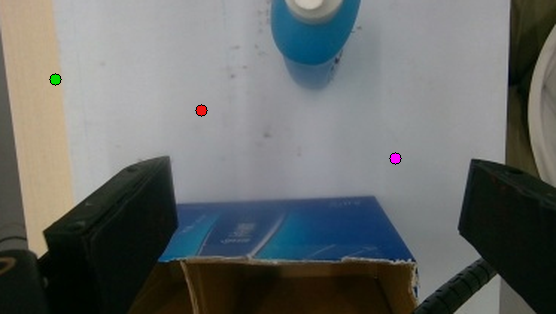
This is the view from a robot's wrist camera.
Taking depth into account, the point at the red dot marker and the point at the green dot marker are twenty-one centimetres apart.
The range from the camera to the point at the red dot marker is thirty-nine centimetres.
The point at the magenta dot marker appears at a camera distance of thirty-seven centimetres.
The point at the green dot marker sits forty-two centimetres from the camera.
